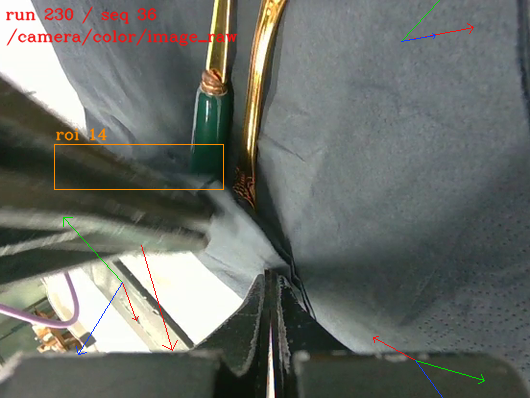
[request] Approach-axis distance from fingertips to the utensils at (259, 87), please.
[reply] Around 15 millimetres
